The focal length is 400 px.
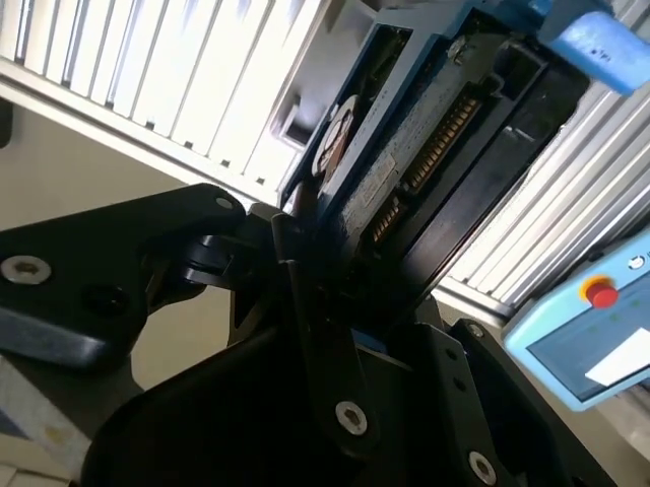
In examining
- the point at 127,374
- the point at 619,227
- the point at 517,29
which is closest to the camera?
the point at 127,374

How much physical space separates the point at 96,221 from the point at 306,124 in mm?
326

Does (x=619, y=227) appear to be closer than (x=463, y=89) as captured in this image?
No

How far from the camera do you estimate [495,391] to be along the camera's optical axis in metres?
0.104

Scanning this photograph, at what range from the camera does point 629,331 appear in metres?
0.495

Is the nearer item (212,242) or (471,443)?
(471,443)

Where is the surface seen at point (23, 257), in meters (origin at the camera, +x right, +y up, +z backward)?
(-0.051, -0.003, -0.068)

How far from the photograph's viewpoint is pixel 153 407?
6.1 cm

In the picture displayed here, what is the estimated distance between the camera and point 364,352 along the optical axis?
0.312 feet

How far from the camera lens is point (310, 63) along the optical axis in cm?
36.3

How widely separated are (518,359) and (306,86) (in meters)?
0.427

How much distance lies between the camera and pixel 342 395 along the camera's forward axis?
0.231ft

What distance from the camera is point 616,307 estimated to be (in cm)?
47.5

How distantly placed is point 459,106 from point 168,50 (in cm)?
35.3

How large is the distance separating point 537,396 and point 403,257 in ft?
0.162

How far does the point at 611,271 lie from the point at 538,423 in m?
0.448

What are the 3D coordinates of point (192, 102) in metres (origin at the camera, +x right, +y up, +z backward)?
(-0.127, 0.135, -0.389)

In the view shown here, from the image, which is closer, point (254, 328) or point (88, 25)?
point (254, 328)

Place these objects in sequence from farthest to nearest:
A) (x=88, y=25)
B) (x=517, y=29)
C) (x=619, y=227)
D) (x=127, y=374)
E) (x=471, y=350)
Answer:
(x=619, y=227) → (x=88, y=25) → (x=471, y=350) → (x=517, y=29) → (x=127, y=374)

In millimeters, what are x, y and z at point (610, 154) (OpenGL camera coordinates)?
(300, 91, -414)

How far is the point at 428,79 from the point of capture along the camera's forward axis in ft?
0.363

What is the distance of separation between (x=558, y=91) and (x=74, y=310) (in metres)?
0.102

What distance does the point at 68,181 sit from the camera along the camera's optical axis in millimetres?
1316
